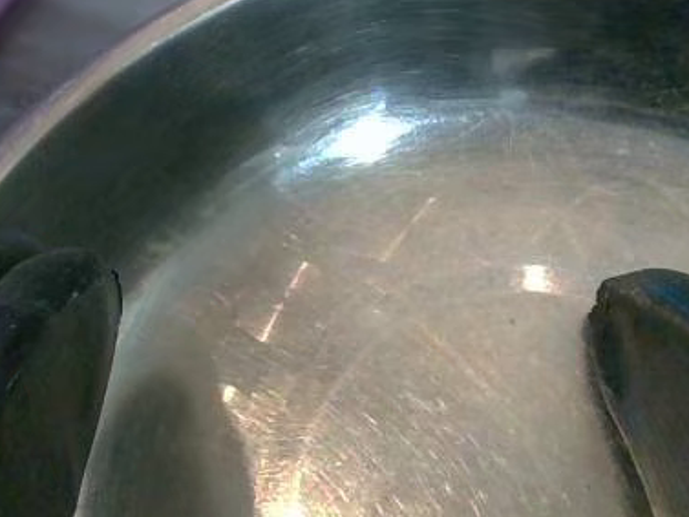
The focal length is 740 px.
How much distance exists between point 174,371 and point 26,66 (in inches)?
2.80

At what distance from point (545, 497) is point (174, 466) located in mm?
51

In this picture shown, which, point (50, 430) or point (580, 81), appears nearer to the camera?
point (50, 430)

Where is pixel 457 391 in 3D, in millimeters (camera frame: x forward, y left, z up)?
(108, -16, -19)

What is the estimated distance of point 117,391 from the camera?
0.358 ft

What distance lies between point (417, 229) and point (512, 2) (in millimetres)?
36

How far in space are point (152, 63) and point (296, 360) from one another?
4.8 cm

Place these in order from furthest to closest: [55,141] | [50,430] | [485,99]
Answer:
[485,99], [55,141], [50,430]

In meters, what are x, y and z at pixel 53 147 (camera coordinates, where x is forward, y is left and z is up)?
(0.098, 0.040, 0.015)

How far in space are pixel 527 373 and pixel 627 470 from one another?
0.058ft

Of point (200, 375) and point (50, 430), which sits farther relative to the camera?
point (200, 375)

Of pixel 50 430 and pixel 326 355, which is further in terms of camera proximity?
pixel 326 355

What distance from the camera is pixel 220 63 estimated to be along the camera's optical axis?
0.351ft

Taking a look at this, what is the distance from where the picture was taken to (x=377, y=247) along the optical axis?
11.8 cm

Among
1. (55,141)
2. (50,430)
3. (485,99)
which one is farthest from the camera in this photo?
(485,99)

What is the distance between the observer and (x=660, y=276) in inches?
3.94

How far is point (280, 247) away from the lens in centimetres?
11.8

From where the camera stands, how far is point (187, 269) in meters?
0.12

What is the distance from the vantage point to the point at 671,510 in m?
0.08

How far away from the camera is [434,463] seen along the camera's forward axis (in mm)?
104

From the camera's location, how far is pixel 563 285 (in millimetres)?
113

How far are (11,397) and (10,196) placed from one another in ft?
0.13

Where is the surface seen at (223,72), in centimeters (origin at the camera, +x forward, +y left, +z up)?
(10.8, 1.8, 2.8)
